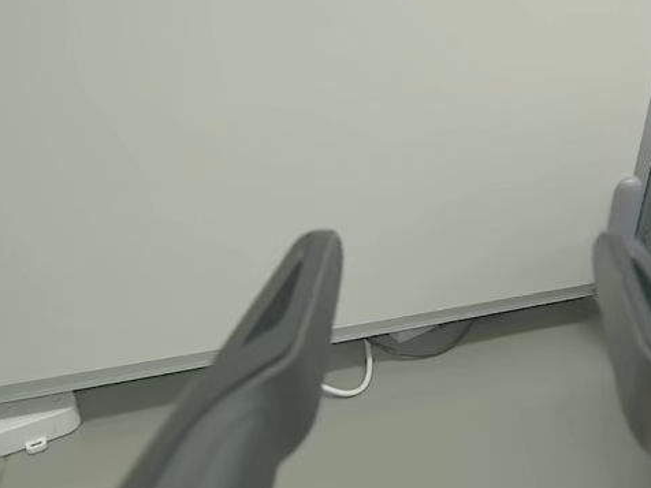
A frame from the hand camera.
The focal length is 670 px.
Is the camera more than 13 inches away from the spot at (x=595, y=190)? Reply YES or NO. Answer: YES
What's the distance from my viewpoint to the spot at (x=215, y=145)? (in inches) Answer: Approximately 26.5 inches
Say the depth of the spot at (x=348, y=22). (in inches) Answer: Approximately 25.0 inches
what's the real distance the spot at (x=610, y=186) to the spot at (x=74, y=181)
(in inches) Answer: Approximately 23.3 inches
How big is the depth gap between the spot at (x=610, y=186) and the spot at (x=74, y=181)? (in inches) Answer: Approximately 4.9 inches
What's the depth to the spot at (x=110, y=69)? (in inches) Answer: Approximately 24.5 inches
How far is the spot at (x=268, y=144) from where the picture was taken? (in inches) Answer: Approximately 26.8 inches
